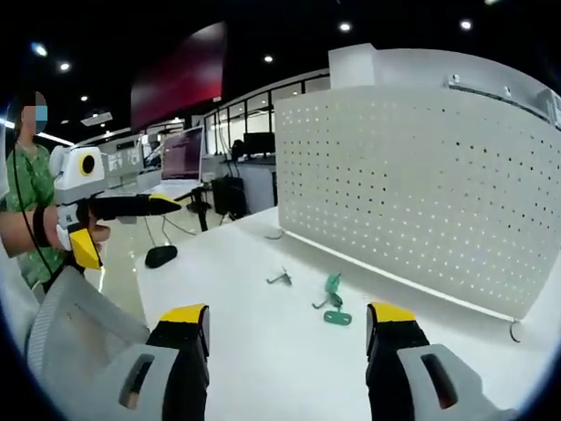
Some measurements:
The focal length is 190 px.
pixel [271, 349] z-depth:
22.2 centimetres
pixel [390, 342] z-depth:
5.8 centimetres
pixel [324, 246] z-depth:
46.4 centimetres
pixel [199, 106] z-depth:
57.0 centimetres
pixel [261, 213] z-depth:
72.6 centimetres
